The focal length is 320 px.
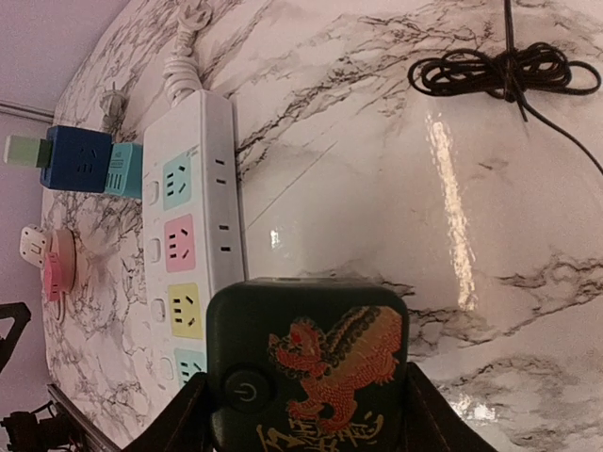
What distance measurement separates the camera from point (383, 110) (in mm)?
155

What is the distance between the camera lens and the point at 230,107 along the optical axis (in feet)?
0.711

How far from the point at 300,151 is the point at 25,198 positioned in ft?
2.752

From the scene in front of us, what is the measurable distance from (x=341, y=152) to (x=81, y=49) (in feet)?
2.250

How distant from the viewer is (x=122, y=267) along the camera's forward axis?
1.010 ft

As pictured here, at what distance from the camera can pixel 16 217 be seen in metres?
0.618

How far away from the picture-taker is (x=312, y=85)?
0.183 metres

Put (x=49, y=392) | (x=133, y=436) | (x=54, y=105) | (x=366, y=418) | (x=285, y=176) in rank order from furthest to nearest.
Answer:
(x=54, y=105)
(x=49, y=392)
(x=133, y=436)
(x=285, y=176)
(x=366, y=418)

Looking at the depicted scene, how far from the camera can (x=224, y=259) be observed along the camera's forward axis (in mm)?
188

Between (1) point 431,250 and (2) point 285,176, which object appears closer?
(1) point 431,250

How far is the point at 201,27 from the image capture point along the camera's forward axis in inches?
10.04

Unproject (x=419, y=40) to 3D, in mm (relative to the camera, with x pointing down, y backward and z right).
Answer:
(-97, -144, 66)

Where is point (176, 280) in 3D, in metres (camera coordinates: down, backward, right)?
(0.036, -0.195, -0.074)

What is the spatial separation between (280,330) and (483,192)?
0.346ft

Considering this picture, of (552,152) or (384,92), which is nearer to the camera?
(552,152)

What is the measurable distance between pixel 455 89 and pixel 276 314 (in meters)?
0.115

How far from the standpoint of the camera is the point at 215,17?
0.834ft
